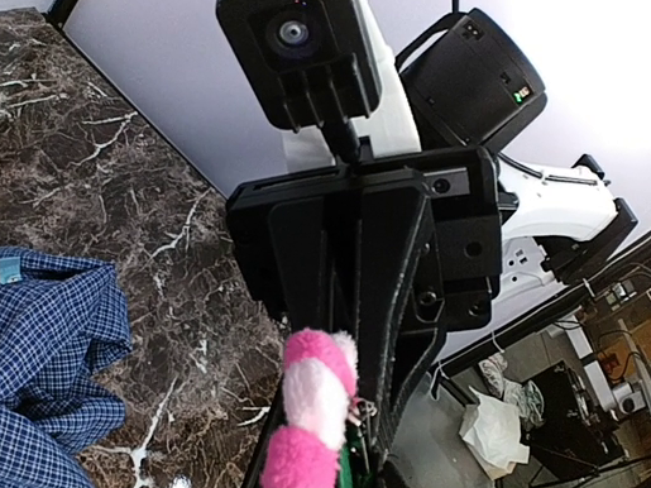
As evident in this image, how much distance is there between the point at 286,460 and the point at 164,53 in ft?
2.40

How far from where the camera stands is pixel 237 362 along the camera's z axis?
0.51m

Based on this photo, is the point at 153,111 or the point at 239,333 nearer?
the point at 239,333

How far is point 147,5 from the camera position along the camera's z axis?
0.61 m

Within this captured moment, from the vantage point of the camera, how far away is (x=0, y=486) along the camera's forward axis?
0.642 ft

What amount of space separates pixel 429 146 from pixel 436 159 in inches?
2.52

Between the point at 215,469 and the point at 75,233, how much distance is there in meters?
0.30

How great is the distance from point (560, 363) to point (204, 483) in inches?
166.97

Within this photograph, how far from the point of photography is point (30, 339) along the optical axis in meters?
0.23

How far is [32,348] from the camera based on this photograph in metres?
0.23

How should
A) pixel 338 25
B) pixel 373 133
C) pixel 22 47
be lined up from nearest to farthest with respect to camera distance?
1. pixel 338 25
2. pixel 373 133
3. pixel 22 47

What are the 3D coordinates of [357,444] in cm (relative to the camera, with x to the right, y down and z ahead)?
(0.7, 4.4, 8.9)

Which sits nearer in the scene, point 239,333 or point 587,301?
point 239,333

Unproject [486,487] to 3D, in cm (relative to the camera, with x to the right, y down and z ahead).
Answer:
(33.5, 49.7, 75.5)

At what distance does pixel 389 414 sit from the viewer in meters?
0.10

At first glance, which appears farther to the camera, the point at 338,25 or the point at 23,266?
the point at 23,266

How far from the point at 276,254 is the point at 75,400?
259 millimetres

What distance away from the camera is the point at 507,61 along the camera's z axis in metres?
0.18

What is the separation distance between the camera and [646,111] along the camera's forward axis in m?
0.54

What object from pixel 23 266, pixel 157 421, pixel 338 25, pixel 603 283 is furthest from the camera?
pixel 603 283

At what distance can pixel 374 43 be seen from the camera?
127 mm

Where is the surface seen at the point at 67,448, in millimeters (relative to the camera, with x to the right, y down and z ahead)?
(-199, 157, 269)

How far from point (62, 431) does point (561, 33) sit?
747 mm
